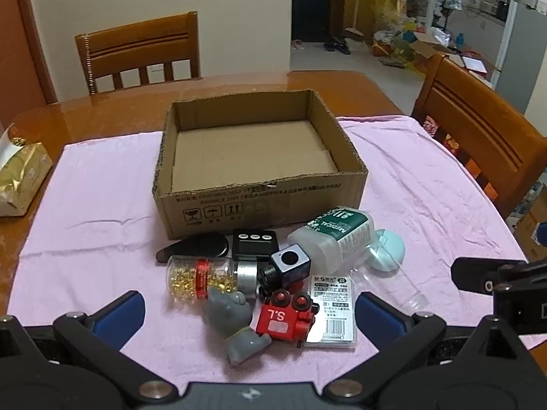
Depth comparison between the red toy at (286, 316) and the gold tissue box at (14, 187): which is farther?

The gold tissue box

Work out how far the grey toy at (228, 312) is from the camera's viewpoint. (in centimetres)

Roughly 27.5 cm

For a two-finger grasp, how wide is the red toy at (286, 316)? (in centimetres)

Roughly 5.2 cm

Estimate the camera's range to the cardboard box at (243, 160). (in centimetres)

Roughly 48.0 cm

